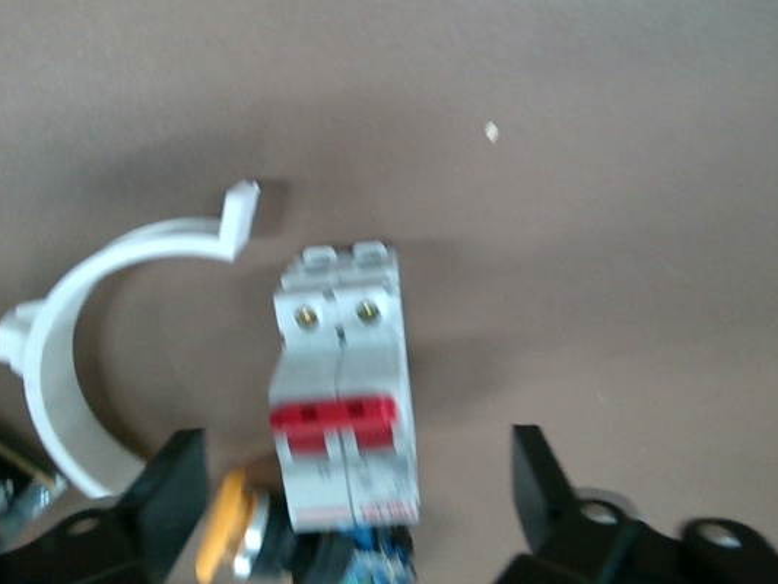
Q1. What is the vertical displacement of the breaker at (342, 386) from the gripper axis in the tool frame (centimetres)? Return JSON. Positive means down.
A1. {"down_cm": -2.3}

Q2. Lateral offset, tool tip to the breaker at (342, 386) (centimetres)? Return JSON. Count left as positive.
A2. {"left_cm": 0.3}

